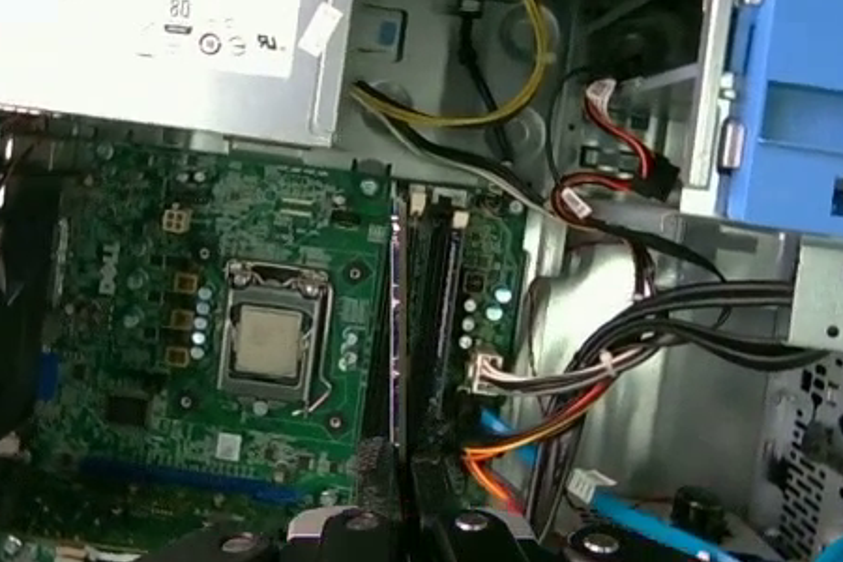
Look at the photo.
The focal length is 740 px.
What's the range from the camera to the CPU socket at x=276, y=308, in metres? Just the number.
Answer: 0.362
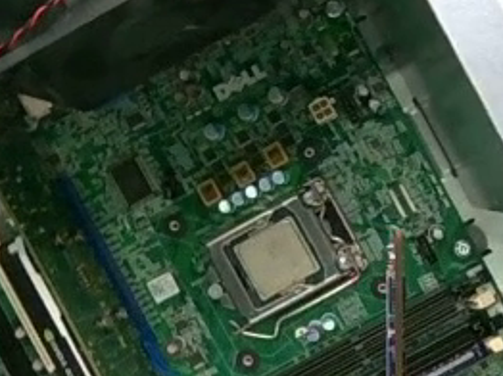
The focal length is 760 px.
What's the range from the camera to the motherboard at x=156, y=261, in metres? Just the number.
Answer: 0.372
